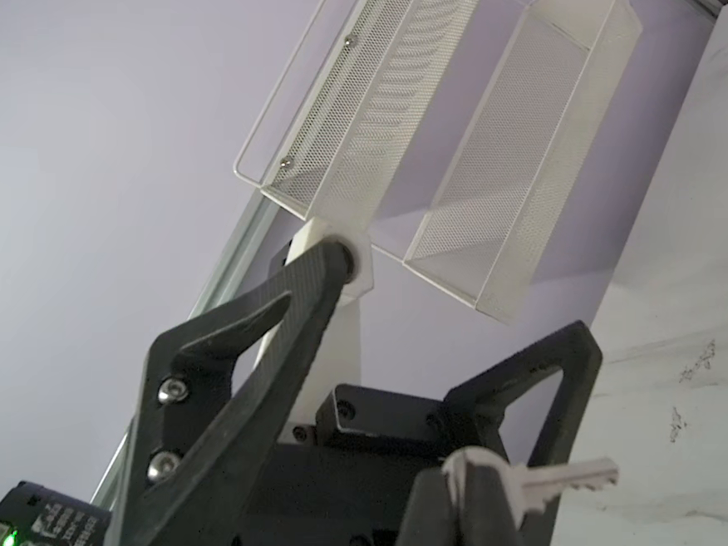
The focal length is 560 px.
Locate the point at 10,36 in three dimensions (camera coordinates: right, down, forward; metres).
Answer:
(-0.334, -0.217, 0.571)

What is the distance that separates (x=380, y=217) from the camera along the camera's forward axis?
0.629 m

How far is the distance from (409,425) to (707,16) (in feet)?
2.366

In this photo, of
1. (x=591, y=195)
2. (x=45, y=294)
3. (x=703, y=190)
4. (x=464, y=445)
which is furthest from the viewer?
(x=591, y=195)

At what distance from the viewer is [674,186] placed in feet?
1.913

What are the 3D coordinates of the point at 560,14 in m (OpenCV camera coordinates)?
(0.219, -0.270, 0.567)

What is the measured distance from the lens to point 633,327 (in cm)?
56.7

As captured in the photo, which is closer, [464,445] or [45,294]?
[464,445]

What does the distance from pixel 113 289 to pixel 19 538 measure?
0.419 m

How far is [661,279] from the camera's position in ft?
1.804

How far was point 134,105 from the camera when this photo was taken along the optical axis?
58.9 cm

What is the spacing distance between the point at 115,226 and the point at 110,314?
8.2 cm

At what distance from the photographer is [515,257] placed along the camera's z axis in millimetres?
513

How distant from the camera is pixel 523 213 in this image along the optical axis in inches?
19.53

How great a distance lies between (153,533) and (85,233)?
0.522 meters

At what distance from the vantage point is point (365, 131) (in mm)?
493

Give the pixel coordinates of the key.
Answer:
(564, 483)
